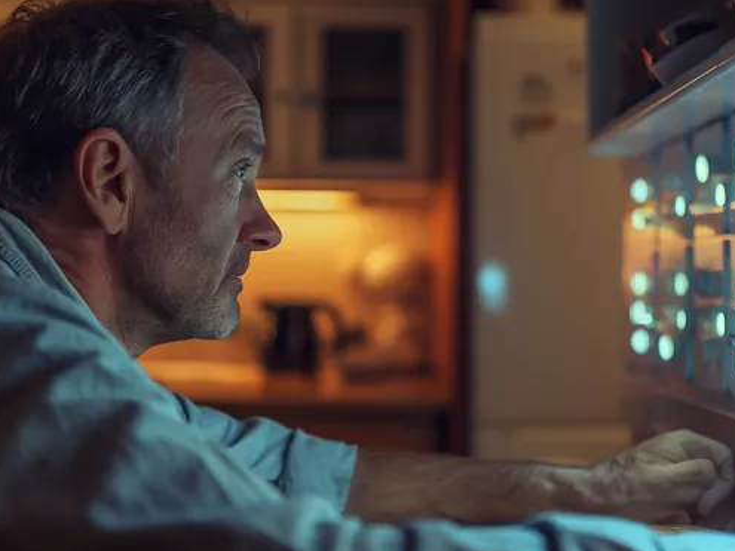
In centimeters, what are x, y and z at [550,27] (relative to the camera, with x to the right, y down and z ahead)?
(39, -54, 235)

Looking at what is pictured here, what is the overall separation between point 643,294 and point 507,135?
123 centimetres

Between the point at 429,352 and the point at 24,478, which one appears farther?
the point at 429,352

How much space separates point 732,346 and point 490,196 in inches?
59.2

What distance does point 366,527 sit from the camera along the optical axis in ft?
1.80

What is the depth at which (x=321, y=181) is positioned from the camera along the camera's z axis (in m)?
2.78

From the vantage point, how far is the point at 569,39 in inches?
92.7

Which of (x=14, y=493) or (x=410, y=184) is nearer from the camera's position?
(x=14, y=493)

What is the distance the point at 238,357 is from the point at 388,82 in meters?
0.83

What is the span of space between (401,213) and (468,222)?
22.4 inches

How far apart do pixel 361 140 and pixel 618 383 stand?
3.03 feet

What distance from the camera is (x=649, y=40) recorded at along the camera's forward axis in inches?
39.4

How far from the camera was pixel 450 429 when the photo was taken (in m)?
2.51

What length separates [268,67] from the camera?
9.09 feet

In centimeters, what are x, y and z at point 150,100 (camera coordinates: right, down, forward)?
(-18, -14, 92)

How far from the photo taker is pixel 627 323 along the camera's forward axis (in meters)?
1.26

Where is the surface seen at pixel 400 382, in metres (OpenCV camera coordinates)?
(0.08, 0.26, 2.70)

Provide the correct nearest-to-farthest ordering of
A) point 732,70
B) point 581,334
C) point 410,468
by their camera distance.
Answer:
point 732,70
point 410,468
point 581,334

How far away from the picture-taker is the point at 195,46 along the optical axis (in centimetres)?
97

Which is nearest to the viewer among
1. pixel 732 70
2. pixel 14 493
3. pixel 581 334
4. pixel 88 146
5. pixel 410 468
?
pixel 14 493

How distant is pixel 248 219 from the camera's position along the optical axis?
3.29 feet

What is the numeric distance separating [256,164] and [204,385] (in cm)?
167
